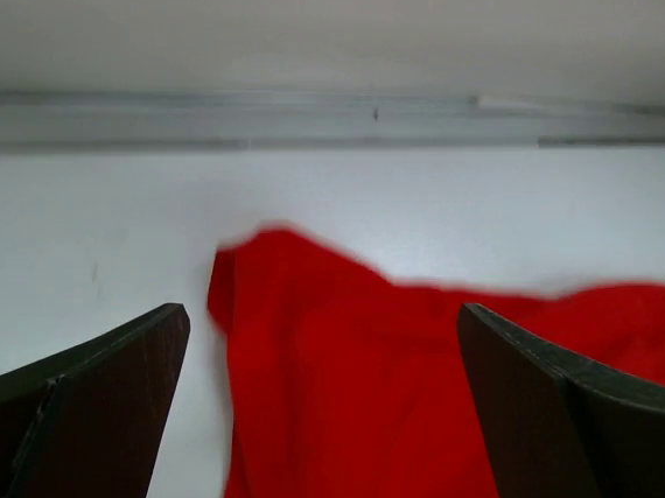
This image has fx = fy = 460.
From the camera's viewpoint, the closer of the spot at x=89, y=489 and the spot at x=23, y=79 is the spot at x=89, y=489.
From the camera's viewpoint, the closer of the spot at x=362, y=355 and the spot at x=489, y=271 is the spot at x=362, y=355.
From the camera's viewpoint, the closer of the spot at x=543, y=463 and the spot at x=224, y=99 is the spot at x=543, y=463.
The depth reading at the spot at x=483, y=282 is 29.1 centimetres.
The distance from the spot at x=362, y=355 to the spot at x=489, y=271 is 10.6 centimetres.
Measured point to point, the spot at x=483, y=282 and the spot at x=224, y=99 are 19.3 centimetres apart.
